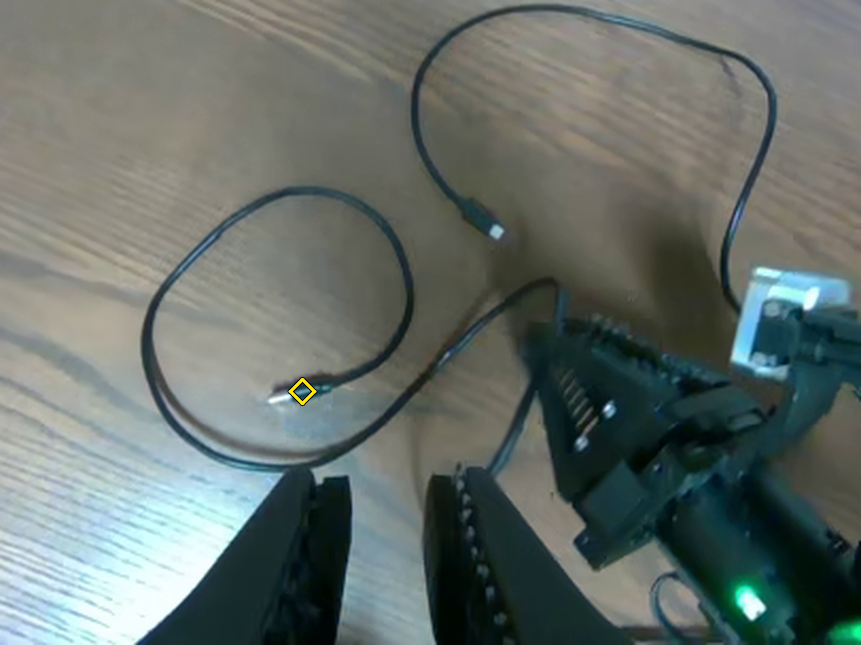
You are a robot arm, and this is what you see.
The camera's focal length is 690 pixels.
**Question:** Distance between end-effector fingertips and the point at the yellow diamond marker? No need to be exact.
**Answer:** Around 308 mm to the point at the yellow diamond marker.

